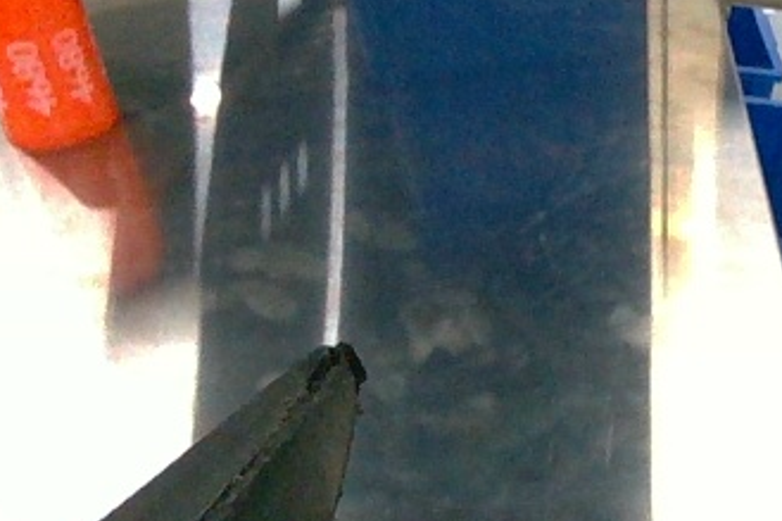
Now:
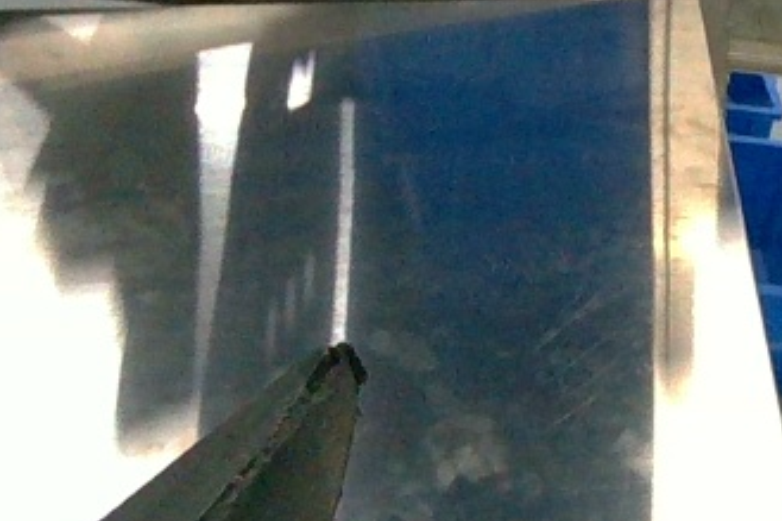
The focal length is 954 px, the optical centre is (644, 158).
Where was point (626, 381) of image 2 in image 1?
[621, 259]
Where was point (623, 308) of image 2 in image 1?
[618, 191]
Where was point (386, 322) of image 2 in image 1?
[365, 204]
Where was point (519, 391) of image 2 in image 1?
[504, 269]
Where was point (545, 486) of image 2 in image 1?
[531, 357]
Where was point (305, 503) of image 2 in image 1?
on the gripper
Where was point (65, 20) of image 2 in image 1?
out of view
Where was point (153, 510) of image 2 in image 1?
on the gripper
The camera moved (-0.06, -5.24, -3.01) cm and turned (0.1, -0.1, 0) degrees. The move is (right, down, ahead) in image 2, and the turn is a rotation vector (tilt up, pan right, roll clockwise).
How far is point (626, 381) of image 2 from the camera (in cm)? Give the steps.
Same point in image 1: (621, 259)
Lens distortion: small
Without the rotation = (621, 259) rotated by (-0.1, 0.1, 0) degrees = (623, 261)
Disparity in y = 261 - 381 = -120 px
Pixels from centre = 261 - 158 = 103 px
Depth = (focal length * move down - pixels from centre * move ahead) / disparity = (954 * (-5.24) - 103 * (-3.01)) / (-120) = (-4998.96 - (-310.03)) / (-120) = -4688.93 / (-120) = 39.1 cm
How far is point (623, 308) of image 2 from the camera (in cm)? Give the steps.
Same point in image 1: (618, 191)
Lens distortion: small
Without the rotation = (618, 191) rotated by (-0.1, 0.1, 0) degrees = (620, 193)
Disparity in y = 193 - 308 = -115 px
Pixels from centre = 193 - 158 = 35 px
Depth = (focal length * move down - pixels from centre * move ahead) / disparity = (954 * (-5.24) - 35 * (-3.01)) / (-115) = (-4998.96 - (-105.35)) / (-115) = -4893.61 / (-115) = 42.6 cm
